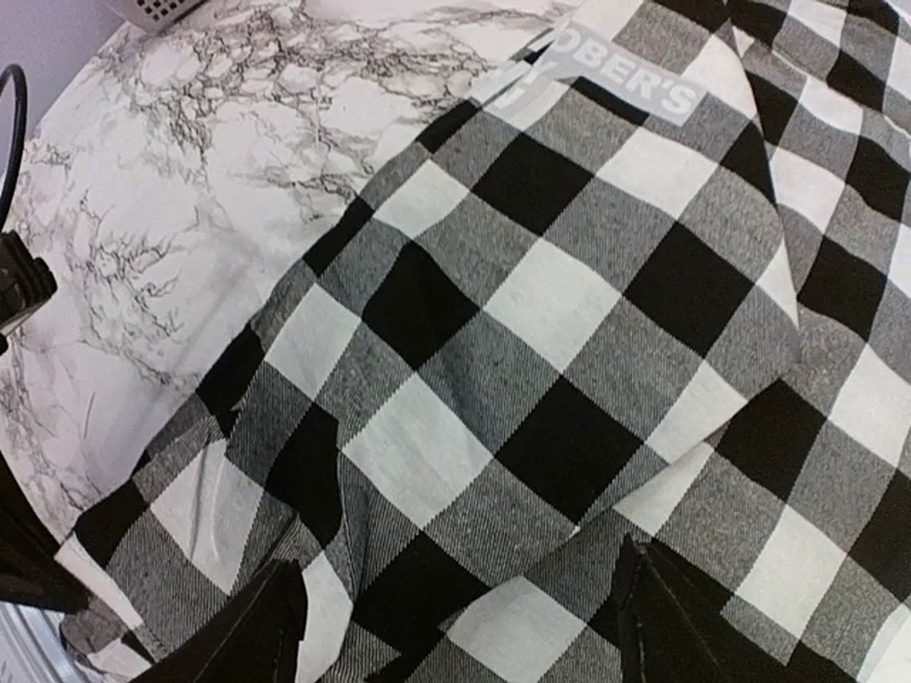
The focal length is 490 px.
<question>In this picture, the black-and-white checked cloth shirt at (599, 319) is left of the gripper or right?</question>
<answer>Right</answer>
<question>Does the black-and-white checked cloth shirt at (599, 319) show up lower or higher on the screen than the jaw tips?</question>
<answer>Higher</answer>
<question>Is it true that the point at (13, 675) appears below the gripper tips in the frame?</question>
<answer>Yes</answer>
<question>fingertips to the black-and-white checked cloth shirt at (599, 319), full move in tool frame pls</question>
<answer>Right 53 mm, then up 21 mm, then forward 89 mm</answer>
